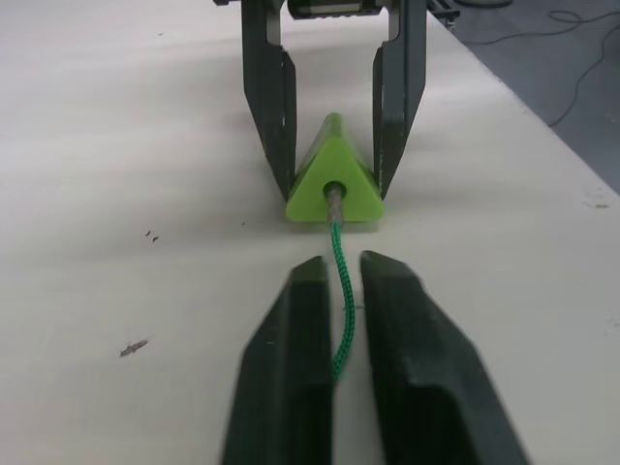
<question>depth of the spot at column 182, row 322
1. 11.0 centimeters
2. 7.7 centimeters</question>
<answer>1</answer>
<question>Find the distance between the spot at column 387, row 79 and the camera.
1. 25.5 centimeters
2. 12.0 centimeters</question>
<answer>2</answer>
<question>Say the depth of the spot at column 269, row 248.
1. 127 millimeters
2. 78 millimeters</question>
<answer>1</answer>
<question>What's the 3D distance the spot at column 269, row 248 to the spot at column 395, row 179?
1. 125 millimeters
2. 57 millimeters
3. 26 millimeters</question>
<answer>2</answer>
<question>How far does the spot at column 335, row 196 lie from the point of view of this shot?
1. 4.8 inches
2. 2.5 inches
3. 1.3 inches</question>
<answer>1</answer>
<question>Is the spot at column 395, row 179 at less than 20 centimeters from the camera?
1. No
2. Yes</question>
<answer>2</answer>
